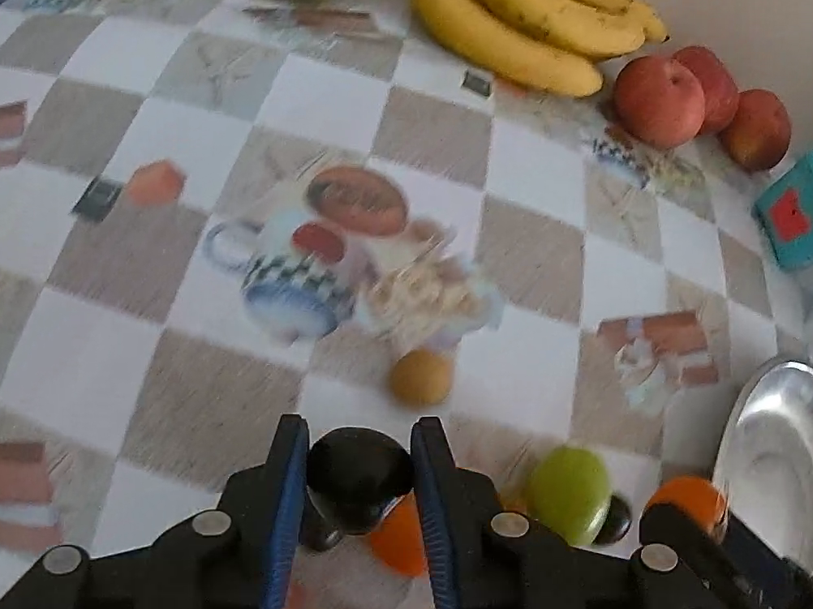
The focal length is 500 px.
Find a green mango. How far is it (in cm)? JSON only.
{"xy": [569, 495], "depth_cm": 18.3}
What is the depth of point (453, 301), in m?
0.24
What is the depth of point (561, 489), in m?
0.18
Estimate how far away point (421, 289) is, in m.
0.24
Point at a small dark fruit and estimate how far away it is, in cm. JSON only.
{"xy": [355, 472], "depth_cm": 11.2}
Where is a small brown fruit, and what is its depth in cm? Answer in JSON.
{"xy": [420, 377], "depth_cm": 20.4}
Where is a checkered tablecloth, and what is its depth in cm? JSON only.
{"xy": [86, 361], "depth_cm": 19.9}
